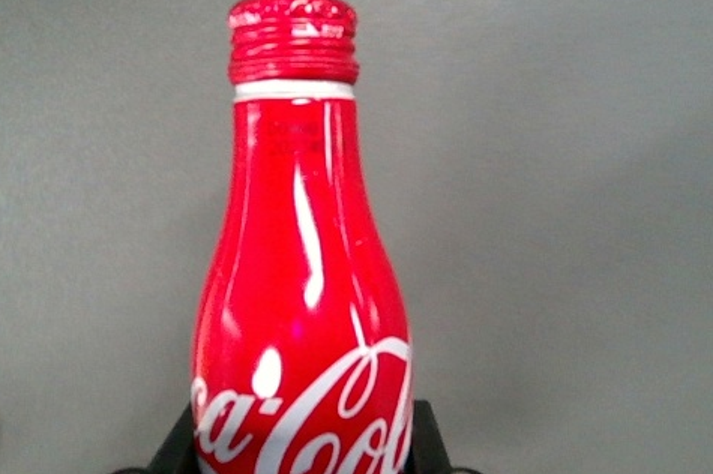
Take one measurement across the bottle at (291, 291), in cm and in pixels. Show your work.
True size ≈ 4.0 cm
Endpoints: (204, 291), (398, 291)
Apparent size = 398 - 204 = 194 px
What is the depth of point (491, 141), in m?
0.256
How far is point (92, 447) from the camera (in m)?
0.266
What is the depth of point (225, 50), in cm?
24.4
